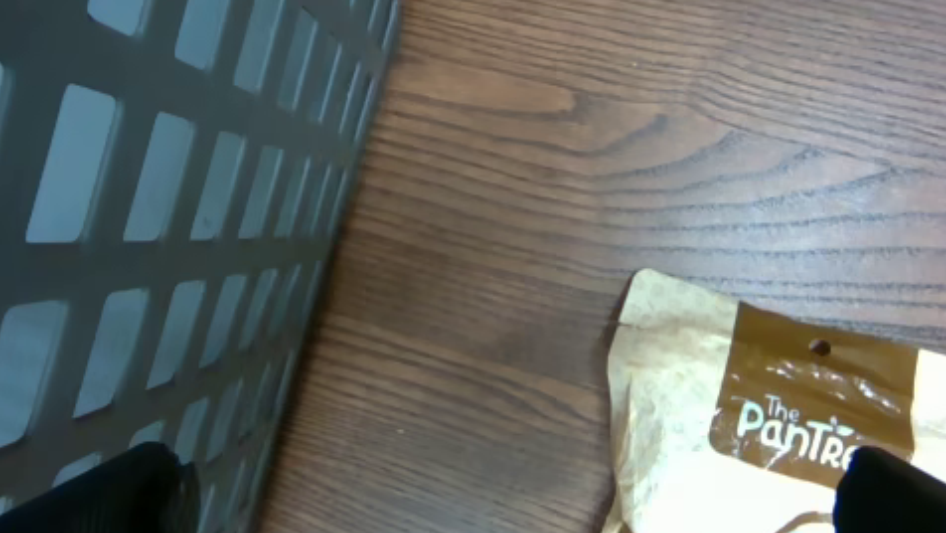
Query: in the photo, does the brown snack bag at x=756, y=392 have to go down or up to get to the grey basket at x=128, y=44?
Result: Up.
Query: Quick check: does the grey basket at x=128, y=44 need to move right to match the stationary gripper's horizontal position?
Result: Yes.
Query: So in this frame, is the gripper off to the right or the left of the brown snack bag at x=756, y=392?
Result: Left.
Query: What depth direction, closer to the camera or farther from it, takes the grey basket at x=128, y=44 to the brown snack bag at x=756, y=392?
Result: Farther.
